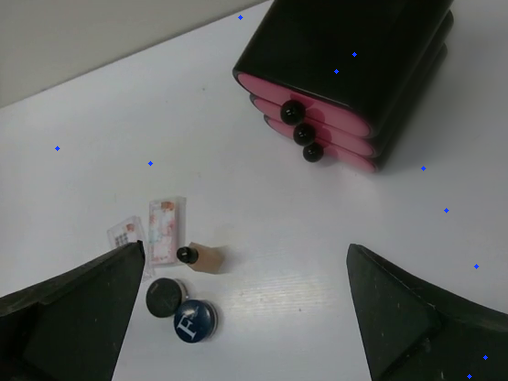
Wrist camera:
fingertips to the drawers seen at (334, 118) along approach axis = 25.3 cm
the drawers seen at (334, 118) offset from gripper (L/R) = 9.0 cm right
